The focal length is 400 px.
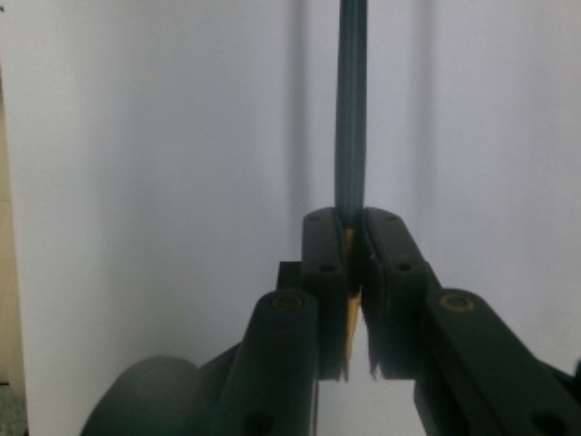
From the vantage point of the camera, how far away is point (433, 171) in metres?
0.156

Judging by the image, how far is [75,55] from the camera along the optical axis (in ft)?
0.509

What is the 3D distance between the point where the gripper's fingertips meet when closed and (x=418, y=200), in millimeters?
60

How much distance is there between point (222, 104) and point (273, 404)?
0.128 meters

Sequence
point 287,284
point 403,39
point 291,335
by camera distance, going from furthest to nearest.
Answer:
point 403,39, point 287,284, point 291,335

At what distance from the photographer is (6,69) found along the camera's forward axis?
15.6 cm

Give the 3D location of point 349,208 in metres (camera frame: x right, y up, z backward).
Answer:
(0.013, 0.002, -0.089)

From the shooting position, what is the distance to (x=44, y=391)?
17.0 cm

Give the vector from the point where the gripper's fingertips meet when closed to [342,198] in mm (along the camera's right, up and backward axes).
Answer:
(-4, 11, 22)

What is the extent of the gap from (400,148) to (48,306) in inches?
6.16

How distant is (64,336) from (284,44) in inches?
5.82

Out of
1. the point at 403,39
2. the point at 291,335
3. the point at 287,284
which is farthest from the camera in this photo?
the point at 403,39

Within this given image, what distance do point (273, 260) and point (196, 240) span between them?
1.25 inches

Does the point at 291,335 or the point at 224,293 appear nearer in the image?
the point at 291,335

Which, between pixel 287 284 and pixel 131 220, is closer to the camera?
pixel 287 284

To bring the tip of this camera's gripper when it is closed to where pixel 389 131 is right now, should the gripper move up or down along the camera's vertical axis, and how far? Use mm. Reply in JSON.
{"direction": "up", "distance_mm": 40}

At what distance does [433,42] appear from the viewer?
0.150 m

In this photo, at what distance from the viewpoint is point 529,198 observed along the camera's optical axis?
0.156 meters

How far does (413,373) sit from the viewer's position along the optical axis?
0.249ft

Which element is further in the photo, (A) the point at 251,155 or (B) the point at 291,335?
(A) the point at 251,155

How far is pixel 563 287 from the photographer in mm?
159

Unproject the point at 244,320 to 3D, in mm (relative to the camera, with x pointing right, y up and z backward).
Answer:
(-19, -42, -164)

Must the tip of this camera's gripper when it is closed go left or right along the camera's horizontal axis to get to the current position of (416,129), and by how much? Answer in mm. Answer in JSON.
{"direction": "right", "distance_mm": 34}

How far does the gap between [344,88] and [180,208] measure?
9.7cm

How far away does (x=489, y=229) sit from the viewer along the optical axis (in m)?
0.158

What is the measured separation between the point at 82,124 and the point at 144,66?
0.109 feet

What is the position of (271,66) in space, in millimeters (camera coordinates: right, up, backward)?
(-7, 59, -153)
